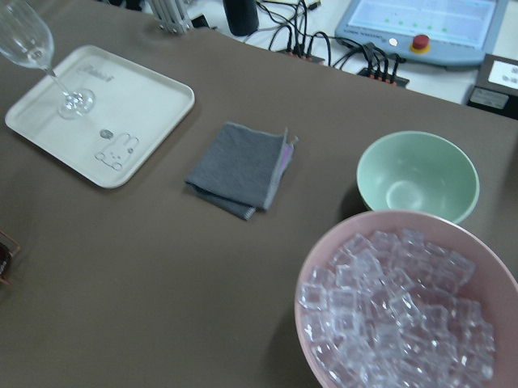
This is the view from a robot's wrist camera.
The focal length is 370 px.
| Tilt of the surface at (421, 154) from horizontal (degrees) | 50 degrees |
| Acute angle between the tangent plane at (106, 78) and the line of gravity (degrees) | 89 degrees |
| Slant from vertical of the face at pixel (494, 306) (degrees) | 36 degrees |
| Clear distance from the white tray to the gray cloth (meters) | 0.08 m |
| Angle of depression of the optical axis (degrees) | 60 degrees |
